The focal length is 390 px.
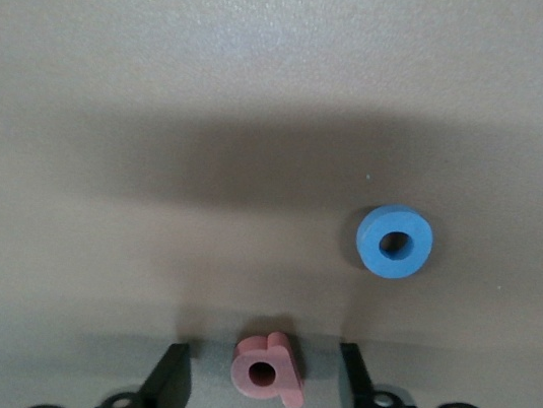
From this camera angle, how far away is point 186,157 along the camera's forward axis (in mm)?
130

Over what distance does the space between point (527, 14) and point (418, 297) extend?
3.85 inches

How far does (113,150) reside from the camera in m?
0.130

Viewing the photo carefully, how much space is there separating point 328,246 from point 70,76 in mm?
99

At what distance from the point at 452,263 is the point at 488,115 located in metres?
0.053

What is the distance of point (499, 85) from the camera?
0.119 meters

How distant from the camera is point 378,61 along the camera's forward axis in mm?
118

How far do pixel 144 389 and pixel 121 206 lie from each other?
0.060m

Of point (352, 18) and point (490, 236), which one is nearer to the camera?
point (352, 18)

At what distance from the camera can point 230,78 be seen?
0.121 meters

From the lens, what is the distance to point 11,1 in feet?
0.384

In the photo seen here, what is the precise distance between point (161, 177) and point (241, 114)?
0.034m

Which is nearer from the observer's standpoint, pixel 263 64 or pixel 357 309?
pixel 263 64

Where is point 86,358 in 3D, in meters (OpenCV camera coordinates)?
(-0.073, 0.062, 0.157)

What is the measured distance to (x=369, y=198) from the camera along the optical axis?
0.132 m

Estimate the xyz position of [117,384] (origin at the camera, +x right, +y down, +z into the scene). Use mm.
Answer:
(-63, 74, 161)

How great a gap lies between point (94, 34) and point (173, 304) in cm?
9.4

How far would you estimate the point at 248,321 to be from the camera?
149 millimetres

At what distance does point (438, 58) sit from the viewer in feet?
0.384

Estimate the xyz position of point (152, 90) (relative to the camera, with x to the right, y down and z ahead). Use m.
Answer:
(-0.036, -0.035, 0.123)
